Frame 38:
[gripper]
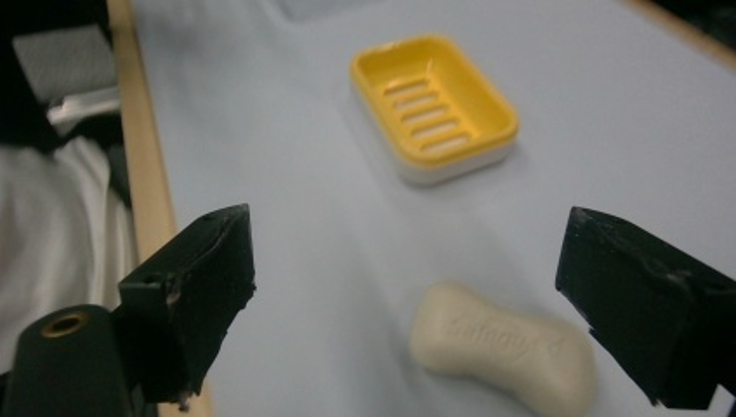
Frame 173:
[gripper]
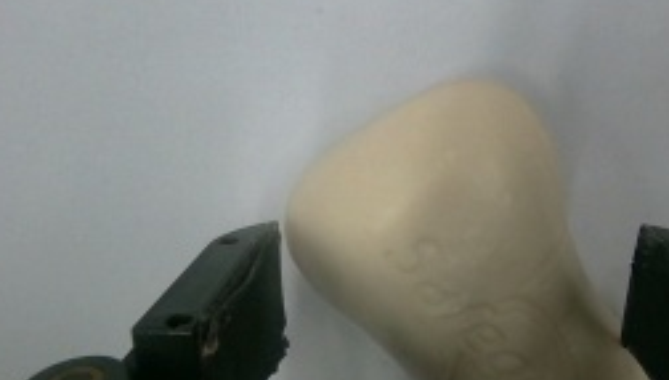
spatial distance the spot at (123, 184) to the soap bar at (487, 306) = 83mm
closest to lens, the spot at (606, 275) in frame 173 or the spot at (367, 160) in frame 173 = The spot at (367, 160) in frame 173
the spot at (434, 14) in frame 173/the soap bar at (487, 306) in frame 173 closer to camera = The soap bar at (487, 306) in frame 173
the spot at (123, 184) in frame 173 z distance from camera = 132mm
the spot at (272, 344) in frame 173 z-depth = 93mm
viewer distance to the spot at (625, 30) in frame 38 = 391mm
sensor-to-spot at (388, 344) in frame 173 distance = 106mm
